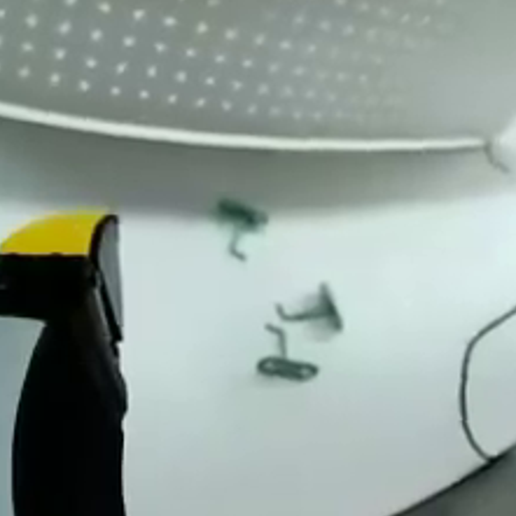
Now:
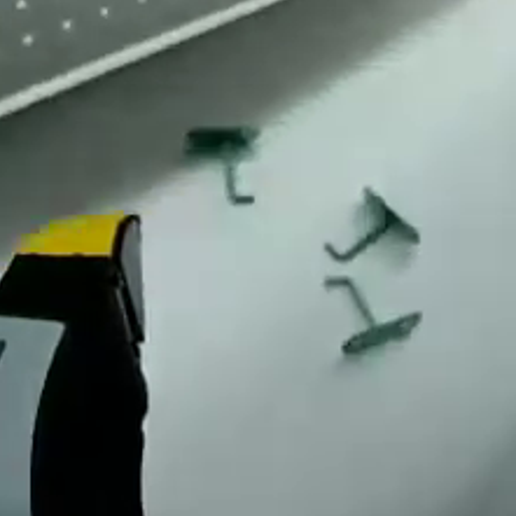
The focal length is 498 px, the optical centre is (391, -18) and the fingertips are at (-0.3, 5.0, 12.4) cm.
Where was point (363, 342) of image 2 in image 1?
[272, 367]
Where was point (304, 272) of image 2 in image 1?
[255, 314]
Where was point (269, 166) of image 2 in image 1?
[266, 244]
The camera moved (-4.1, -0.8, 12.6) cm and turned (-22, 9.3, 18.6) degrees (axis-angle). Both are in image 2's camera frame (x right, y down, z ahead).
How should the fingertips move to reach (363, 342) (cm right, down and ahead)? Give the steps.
Same point in image 1: (272, 367)
Lens distortion: too large to triangulate
Depth by eye ≈ 19.4 cm
Right of the camera ≈ -1.4 cm
Down from the camera ≈ 17.4 cm
Offset = (right, down, depth) − fingertips = (-1.4, 17.4, 19.4) − (-0.3, 5.0, 12.4) = (-1.1, 12.4, 7.0) cm
Is that point where the fingertips would close? no
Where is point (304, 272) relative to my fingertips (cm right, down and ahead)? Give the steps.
Same point in image 1: (255, 314)
Lens distortion: too large to triangulate
Depth by eye ≈ 22.6 cm
Right of the camera ≈ -4.5 cm
Down from the camera ≈ 15.2 cm
Offset = (right, down, depth) − fingertips = (-4.5, 15.2, 22.6) − (-0.3, 5.0, 12.4) = (-4.2, 10.2, 10.2) cm
Is that point where the fingertips would close? no
